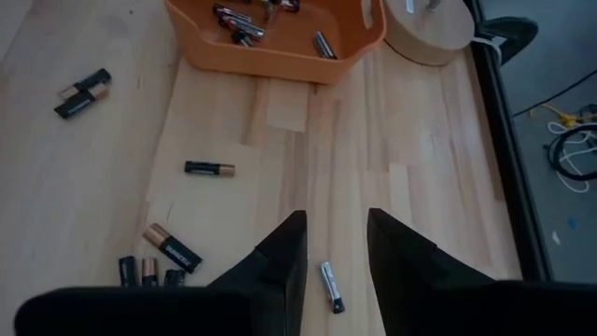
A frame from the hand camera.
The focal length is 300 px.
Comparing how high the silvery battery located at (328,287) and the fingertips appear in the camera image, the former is lower.
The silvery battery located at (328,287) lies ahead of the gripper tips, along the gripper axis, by 0.11 m.
